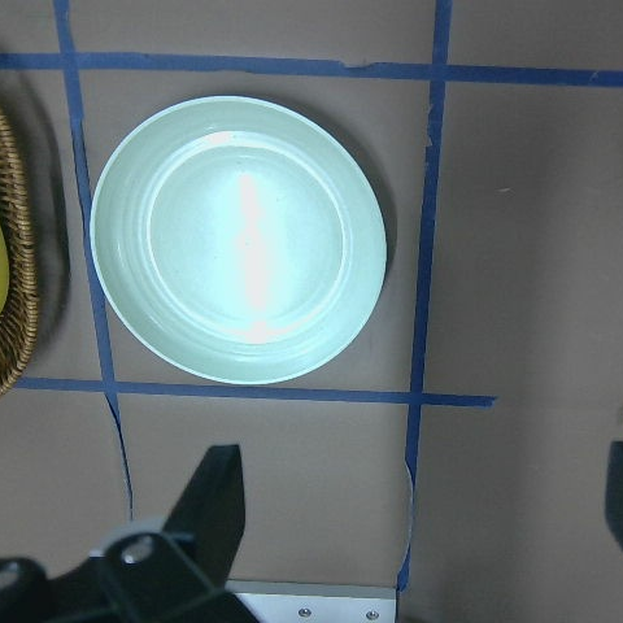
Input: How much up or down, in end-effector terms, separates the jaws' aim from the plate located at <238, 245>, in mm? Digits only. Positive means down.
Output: -27
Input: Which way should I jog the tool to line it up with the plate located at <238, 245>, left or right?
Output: left
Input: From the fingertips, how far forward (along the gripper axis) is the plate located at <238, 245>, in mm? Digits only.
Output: 274
